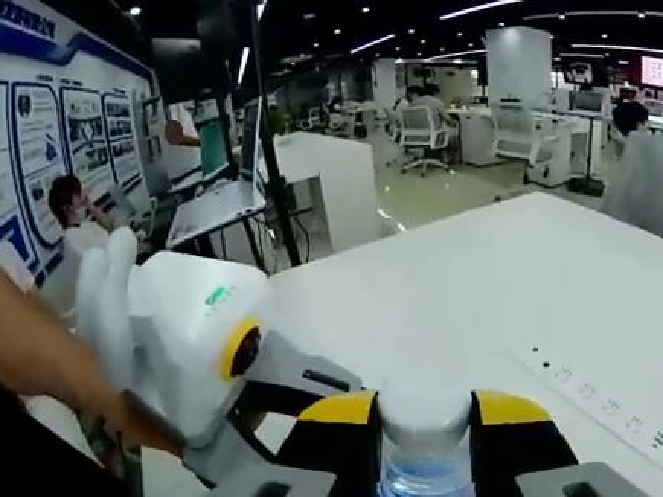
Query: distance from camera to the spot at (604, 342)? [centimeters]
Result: ~34.7 cm
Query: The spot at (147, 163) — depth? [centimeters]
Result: ~385.6 cm
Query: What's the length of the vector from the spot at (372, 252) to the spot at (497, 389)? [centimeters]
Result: ~45.2 cm
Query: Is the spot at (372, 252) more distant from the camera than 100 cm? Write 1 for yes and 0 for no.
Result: 0
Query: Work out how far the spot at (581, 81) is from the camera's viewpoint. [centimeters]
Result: ~227.7 cm
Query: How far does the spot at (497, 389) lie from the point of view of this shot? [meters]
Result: ~0.351 m
